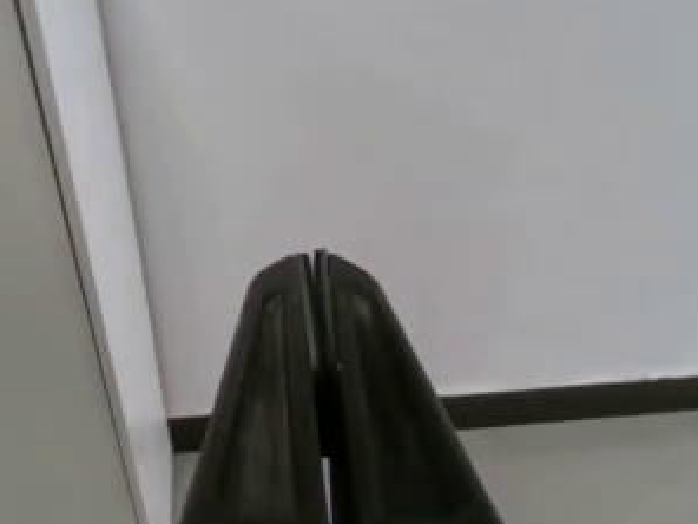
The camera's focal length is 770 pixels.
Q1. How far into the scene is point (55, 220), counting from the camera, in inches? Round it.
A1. Roughly 27 inches.

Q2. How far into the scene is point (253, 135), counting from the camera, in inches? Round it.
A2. Roughly 38 inches.

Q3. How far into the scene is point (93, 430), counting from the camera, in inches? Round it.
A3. Roughly 34 inches.

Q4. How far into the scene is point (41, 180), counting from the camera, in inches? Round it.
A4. Roughly 26 inches.

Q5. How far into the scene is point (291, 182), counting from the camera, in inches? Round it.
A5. Roughly 40 inches.

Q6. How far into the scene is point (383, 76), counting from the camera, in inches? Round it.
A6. Roughly 37 inches.

